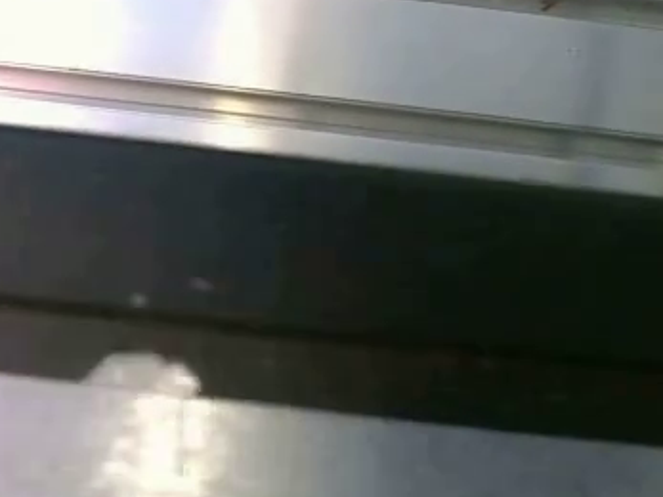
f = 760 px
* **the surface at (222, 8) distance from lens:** 21.2 cm
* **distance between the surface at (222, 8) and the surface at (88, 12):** 3.7 cm
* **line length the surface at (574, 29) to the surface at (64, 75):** 14.2 cm
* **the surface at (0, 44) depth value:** 21.8 cm
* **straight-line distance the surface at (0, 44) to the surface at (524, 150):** 14.7 cm
